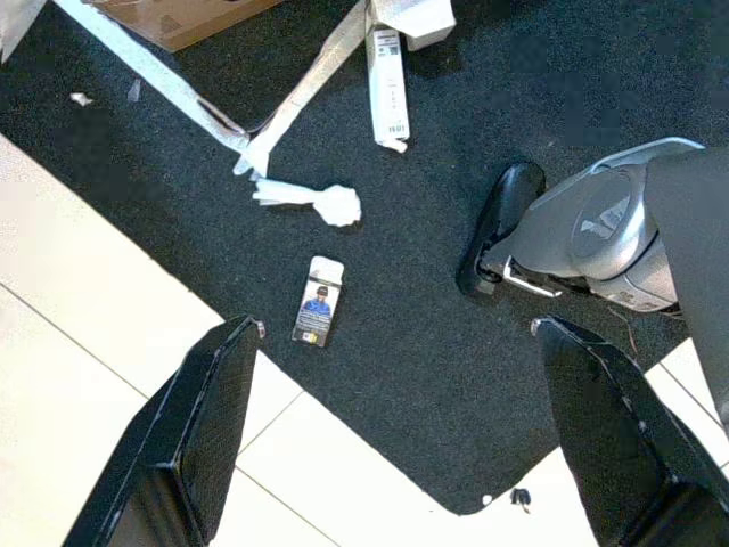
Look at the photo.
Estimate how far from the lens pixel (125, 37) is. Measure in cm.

roughly 57.5 centimetres

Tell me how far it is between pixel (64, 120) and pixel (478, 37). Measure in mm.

roughly 554 millimetres

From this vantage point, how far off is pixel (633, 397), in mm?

roughly 77 millimetres

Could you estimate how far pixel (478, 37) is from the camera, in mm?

roughly 586 millimetres

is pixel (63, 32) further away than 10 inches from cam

yes

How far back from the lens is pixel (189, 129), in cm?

roughly 60.3 centimetres

